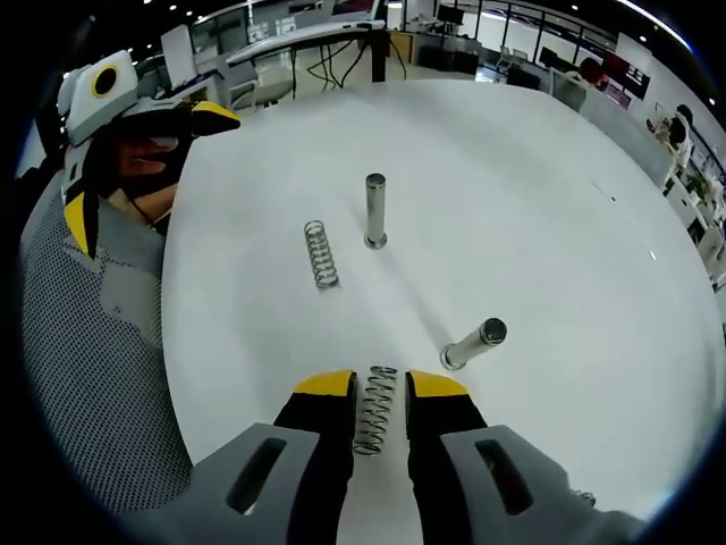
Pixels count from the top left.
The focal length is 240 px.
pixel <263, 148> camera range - 10.5in
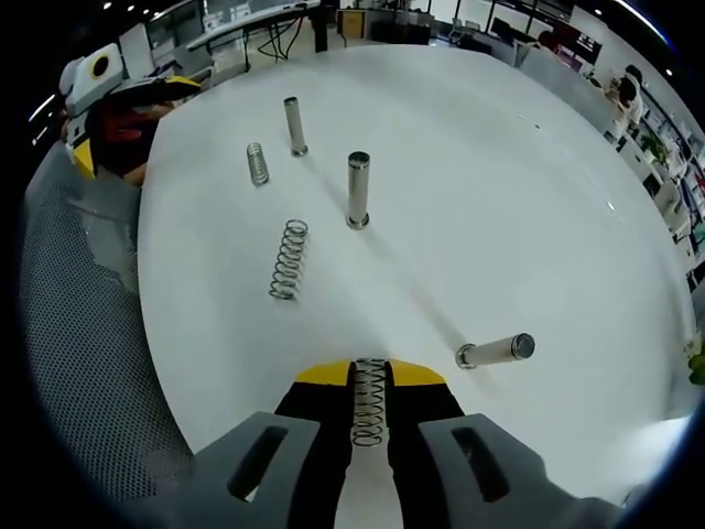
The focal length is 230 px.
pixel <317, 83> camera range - 11.5in
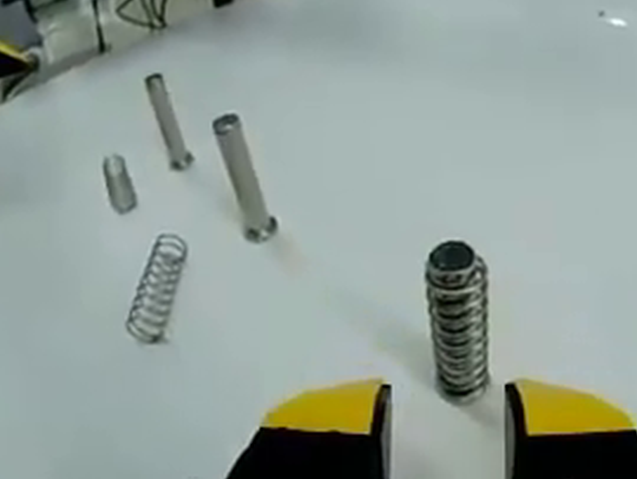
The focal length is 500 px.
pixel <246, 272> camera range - 8.5in
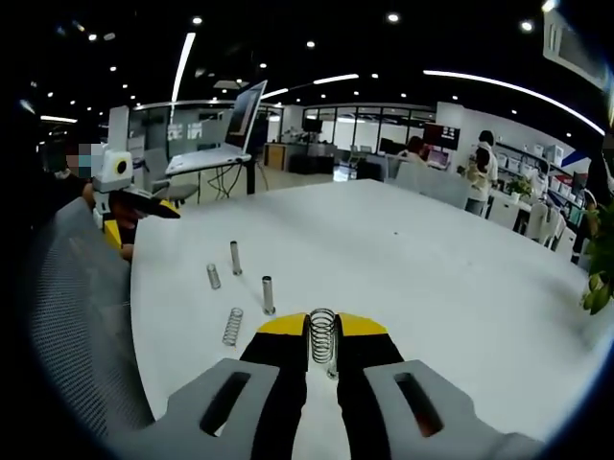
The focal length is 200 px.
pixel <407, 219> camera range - 24.4in
